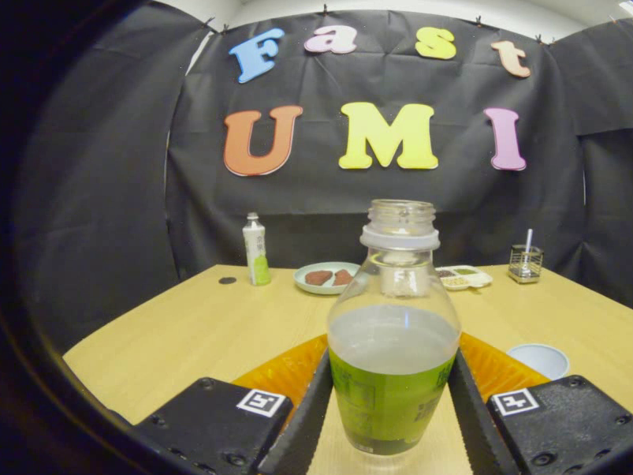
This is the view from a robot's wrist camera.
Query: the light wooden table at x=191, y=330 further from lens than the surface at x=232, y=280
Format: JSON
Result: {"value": false}
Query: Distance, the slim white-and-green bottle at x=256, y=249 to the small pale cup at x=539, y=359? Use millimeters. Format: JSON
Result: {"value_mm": 648}
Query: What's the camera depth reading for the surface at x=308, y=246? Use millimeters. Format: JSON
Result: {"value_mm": 872}
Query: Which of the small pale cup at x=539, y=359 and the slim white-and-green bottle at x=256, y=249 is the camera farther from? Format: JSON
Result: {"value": "slim white-and-green bottle"}
